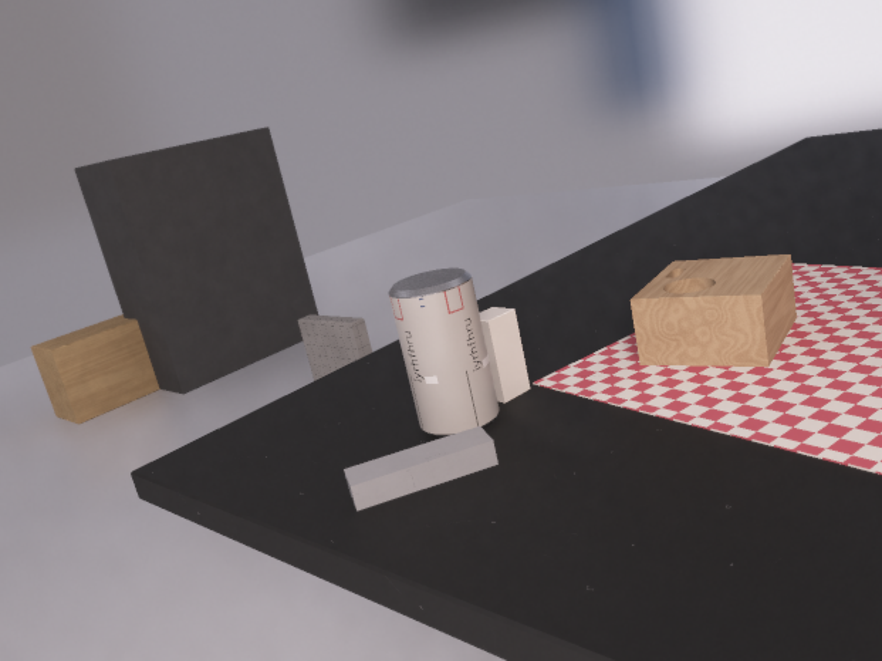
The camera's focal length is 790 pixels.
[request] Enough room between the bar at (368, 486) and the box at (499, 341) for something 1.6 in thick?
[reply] Yes.
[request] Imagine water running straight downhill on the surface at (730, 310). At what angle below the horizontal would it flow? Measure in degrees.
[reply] 90
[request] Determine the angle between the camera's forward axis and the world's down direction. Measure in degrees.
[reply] 74
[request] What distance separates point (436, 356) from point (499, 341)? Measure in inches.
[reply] 3.0
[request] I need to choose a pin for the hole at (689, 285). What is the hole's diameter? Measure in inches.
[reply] 1.7
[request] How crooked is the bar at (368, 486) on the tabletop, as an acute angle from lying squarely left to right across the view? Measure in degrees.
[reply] 16
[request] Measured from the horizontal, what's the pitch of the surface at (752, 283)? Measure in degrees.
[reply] 0
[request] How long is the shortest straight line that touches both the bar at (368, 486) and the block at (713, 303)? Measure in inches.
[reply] 6.8
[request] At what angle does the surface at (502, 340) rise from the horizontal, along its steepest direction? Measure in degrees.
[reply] 90
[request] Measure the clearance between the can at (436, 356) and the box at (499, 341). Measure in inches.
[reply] 0.3
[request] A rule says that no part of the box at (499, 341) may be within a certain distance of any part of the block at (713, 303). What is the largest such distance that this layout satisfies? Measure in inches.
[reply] 3.8
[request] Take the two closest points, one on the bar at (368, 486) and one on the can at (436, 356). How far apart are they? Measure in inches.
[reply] 1.1
